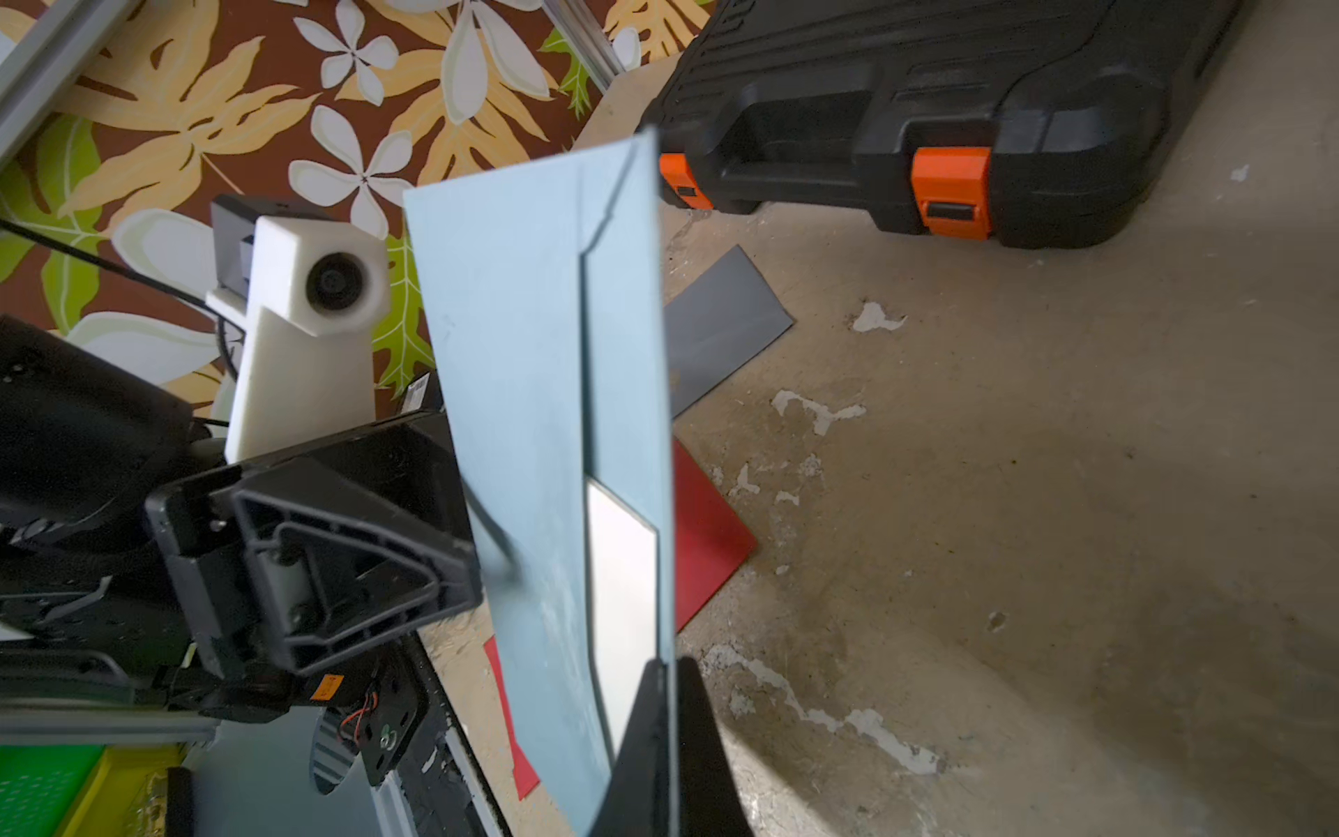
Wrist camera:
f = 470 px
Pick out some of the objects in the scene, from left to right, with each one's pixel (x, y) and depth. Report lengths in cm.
- floral fabric: [342, 107]; 56.6 cm
- black tool case: [1022, 123]; 20.7 cm

